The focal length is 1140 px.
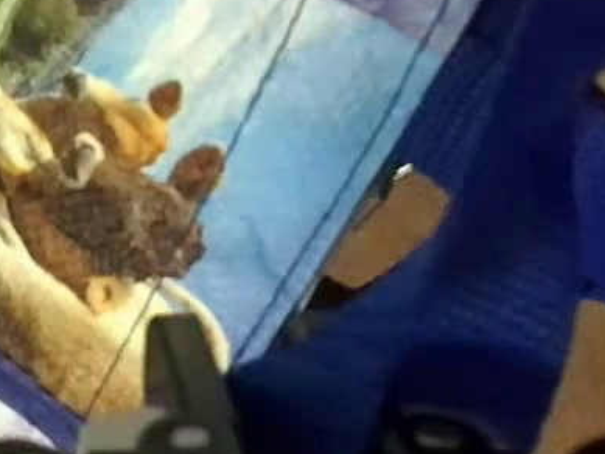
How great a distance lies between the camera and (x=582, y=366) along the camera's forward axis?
1256 mm

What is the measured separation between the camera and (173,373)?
0.15m

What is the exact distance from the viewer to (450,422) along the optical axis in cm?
13.7

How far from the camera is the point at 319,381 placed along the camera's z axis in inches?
5.97

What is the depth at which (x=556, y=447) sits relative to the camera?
50.02 inches

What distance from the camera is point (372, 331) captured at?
155 millimetres

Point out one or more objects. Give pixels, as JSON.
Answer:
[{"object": "royal-blue woven strap", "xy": [493, 272]}]

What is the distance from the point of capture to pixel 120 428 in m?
0.13
